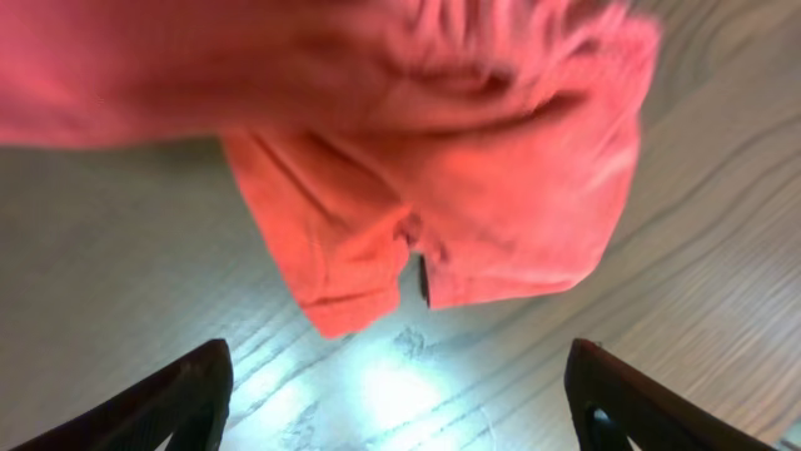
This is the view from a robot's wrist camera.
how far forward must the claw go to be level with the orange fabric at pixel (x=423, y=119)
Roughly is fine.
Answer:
around 11 cm
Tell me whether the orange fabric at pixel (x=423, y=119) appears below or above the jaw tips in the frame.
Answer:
above
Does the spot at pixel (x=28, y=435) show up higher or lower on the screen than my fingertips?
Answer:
lower
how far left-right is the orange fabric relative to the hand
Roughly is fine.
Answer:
right 1 cm
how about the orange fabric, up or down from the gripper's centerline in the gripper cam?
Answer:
up
